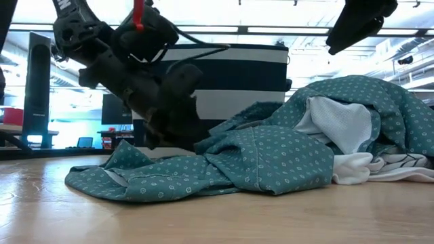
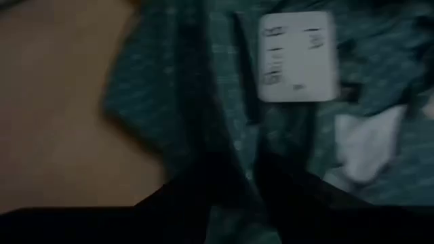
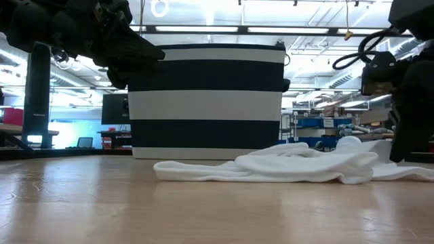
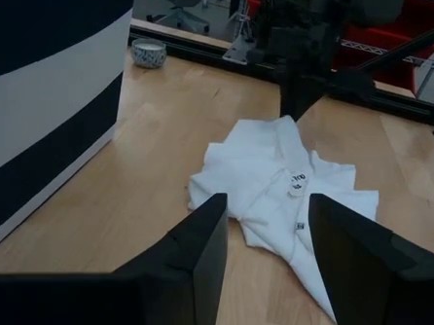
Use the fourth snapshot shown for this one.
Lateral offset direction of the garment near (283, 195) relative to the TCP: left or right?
Right, judging by the image.

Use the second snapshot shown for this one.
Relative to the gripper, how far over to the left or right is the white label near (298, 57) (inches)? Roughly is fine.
Should be 1 inch to the right.

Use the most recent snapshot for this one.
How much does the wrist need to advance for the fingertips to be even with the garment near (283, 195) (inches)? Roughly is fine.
About 8 inches, forward only.

